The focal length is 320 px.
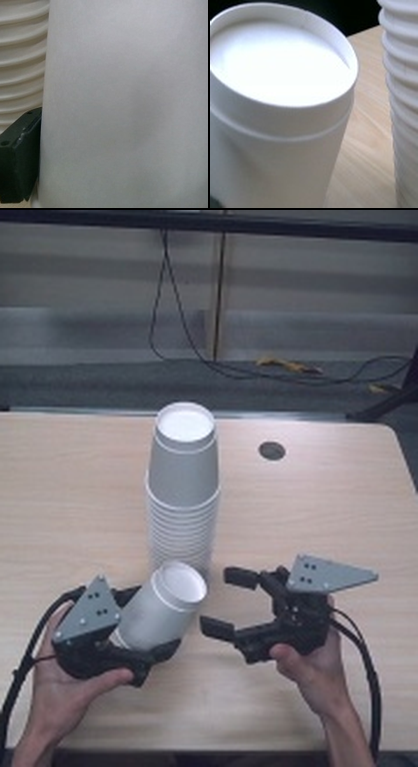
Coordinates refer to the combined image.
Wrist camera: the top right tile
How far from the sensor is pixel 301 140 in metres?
0.119

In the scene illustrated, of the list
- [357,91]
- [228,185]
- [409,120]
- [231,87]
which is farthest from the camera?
[357,91]

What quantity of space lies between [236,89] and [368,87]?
331 mm

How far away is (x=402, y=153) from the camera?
0.200 m

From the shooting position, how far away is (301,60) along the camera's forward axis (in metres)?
0.134

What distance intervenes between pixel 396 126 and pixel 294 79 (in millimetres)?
94

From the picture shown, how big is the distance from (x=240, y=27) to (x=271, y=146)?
0.182 feet

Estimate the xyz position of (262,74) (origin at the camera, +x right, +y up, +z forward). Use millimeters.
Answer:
(-20, 11, 123)

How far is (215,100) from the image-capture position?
0.114 meters

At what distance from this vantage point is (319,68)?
132 mm

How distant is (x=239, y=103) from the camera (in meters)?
0.109

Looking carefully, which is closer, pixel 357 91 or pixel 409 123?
pixel 409 123

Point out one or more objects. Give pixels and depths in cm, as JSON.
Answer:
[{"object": "cup", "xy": [271, 126], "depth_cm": 11.3}]

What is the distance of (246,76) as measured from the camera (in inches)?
4.75

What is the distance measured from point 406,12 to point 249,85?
0.251ft

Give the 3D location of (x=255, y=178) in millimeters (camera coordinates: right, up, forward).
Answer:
(-23, -30, 126)

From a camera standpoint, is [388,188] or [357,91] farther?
[357,91]

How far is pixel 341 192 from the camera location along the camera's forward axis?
0.275 m
